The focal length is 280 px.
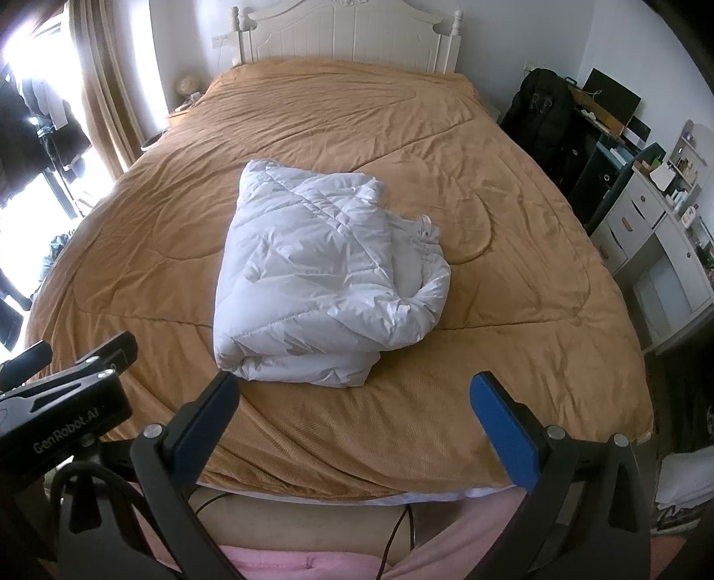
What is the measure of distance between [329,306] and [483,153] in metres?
0.778

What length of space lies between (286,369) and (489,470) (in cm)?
31.8

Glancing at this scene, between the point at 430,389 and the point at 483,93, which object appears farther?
the point at 483,93

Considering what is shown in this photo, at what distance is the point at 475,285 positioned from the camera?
1.474 ft

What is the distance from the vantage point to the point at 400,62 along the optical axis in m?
1.294

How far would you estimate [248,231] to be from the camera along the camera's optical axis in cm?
37.2

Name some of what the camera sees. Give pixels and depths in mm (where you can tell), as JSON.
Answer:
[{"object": "black bag", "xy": [541, 111], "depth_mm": 1019}, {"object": "white headboard", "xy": [348, 39]}, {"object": "bed", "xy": [513, 276], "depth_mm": 463}]

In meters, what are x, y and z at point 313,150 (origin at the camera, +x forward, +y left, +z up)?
(0.687, 0.103, 0.402)

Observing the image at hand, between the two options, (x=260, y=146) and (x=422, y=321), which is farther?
(x=260, y=146)

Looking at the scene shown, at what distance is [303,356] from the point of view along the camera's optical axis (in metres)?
0.325

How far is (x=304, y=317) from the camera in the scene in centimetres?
28.6

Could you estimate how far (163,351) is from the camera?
1.188ft

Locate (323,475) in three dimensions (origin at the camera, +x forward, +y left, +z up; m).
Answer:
(0.299, 0.035, -0.236)

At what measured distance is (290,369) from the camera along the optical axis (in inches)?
13.11

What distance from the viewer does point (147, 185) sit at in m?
0.601

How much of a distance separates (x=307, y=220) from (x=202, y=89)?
6.852 ft

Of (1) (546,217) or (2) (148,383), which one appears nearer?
(2) (148,383)

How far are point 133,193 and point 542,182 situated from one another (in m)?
1.262
